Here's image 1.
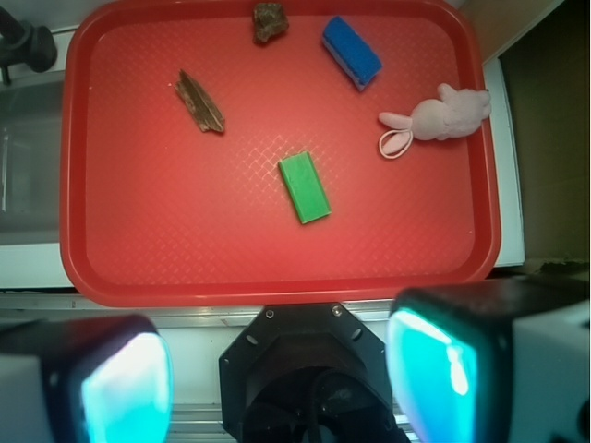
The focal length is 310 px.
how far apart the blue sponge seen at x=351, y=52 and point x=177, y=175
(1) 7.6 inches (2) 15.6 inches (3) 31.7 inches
1
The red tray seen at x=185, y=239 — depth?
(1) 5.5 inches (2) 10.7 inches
2
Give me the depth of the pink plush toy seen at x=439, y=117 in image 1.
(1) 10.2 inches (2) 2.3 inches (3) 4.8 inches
1
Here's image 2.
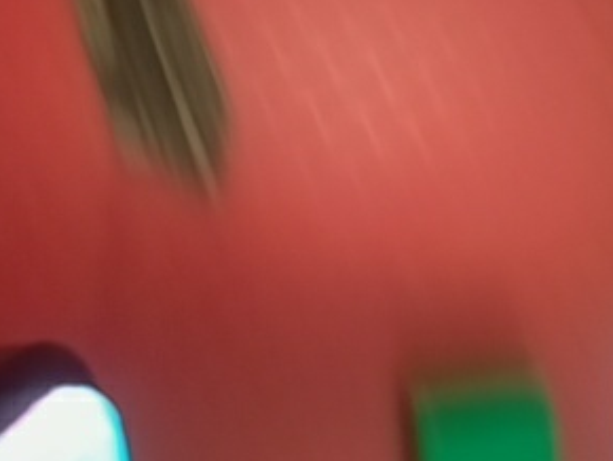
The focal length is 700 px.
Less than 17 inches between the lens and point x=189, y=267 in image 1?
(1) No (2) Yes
2
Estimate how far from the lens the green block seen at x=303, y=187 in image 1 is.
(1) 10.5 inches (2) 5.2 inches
1
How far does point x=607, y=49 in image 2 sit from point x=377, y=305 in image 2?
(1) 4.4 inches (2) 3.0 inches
2
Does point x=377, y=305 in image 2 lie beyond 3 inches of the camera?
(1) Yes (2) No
1
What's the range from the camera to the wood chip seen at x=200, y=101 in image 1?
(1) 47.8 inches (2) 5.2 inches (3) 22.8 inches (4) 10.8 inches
4
